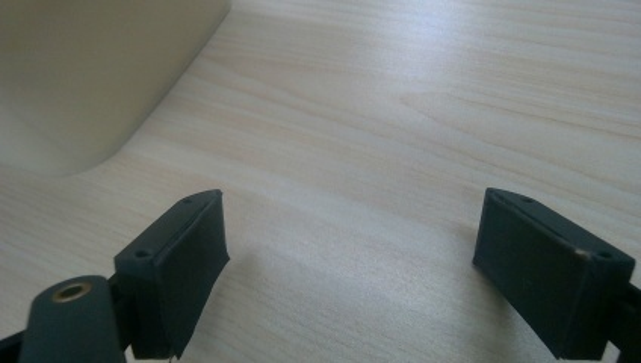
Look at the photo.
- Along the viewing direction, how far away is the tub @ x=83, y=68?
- I'd estimate 9.7 centimetres.
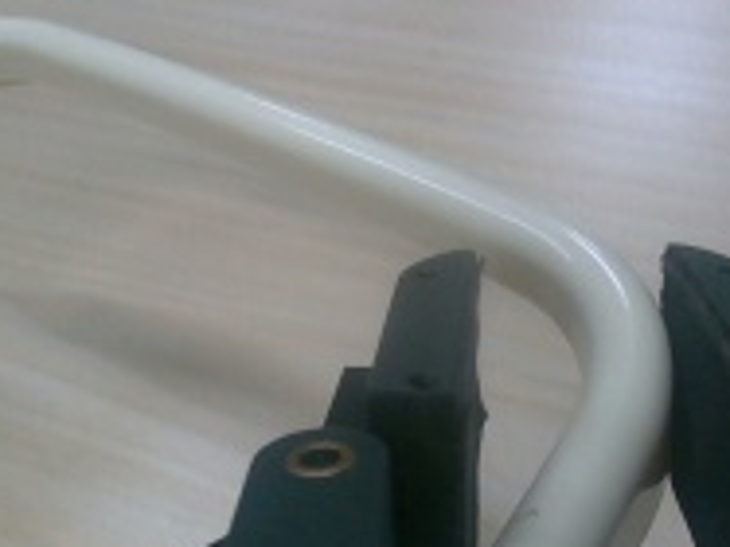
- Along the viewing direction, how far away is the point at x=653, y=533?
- I'd estimate 15.6 centimetres.
